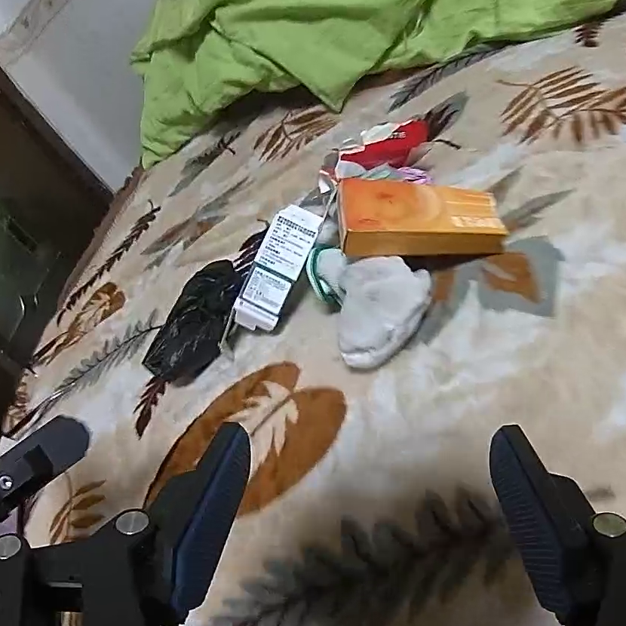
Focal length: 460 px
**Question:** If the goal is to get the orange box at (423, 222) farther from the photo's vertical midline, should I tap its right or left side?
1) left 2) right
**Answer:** 1

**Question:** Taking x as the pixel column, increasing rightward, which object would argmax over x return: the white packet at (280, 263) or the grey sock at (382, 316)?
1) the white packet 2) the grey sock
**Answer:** 2

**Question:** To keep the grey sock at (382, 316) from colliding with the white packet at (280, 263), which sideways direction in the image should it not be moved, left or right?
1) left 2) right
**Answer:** 1

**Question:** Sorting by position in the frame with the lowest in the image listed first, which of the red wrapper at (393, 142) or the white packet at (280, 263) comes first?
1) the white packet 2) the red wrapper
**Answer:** 1

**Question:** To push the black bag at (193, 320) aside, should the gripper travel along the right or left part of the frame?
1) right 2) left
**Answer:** 2

